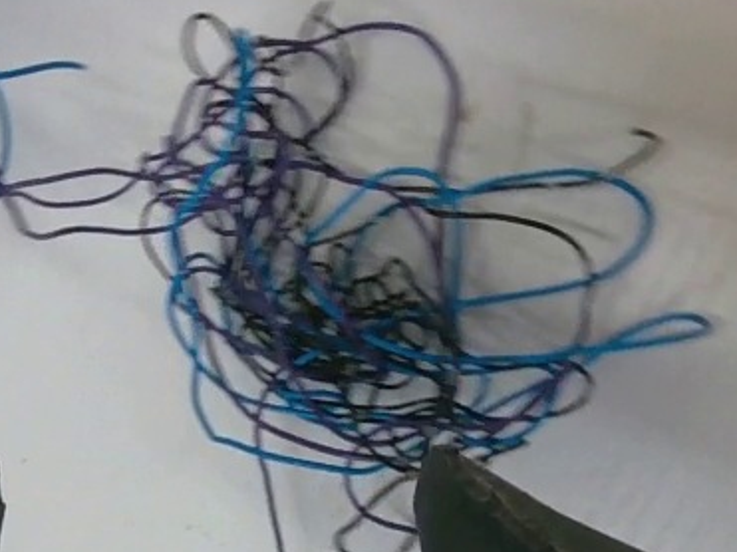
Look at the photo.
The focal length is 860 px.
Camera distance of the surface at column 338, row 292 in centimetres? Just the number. 25.8
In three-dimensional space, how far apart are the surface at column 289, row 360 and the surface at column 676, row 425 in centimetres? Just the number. 10.4
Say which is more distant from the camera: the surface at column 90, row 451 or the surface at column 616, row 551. surface at column 90, row 451
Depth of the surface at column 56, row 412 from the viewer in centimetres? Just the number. 30.6
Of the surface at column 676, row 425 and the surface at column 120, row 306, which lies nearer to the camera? surface at column 676, row 425
